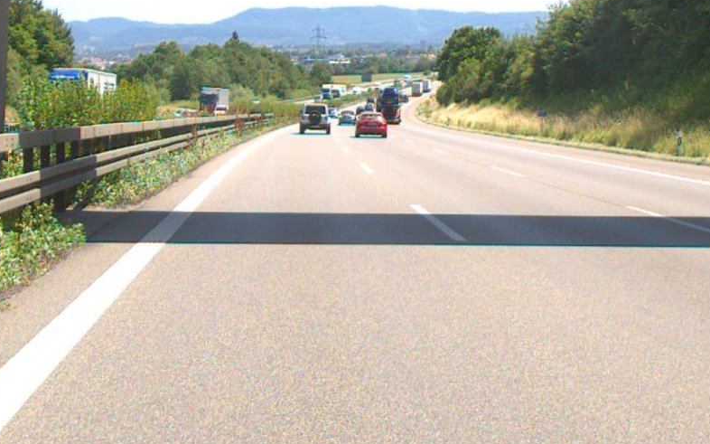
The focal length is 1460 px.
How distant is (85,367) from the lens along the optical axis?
343 inches

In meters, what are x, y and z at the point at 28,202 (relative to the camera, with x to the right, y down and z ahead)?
(-3.43, -0.20, 15.25)

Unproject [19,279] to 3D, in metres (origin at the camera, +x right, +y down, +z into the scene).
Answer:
(-2.80, 0.46, 12.14)

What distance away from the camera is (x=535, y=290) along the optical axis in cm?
1282

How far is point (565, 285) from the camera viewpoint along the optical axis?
13297 mm

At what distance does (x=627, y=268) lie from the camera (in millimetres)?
14893

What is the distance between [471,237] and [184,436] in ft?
37.5

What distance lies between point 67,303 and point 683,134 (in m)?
52.1

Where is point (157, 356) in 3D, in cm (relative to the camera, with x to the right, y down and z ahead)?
(-122, 79, 912)

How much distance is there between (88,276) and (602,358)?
5.69 m

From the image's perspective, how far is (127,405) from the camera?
766 cm

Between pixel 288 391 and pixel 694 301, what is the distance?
525 cm

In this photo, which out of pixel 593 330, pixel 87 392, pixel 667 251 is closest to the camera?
pixel 87 392

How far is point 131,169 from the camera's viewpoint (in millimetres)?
24700

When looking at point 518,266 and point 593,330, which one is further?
point 518,266

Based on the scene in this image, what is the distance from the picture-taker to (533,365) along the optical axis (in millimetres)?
9030

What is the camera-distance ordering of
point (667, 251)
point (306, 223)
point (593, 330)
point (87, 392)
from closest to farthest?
point (87, 392) < point (593, 330) < point (667, 251) < point (306, 223)

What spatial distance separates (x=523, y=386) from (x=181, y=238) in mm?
9438

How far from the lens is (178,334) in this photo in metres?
10.0

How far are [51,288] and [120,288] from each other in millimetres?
580

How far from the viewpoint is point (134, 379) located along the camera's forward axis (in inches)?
330

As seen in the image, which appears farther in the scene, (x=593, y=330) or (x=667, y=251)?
(x=667, y=251)

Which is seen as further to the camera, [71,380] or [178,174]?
[178,174]
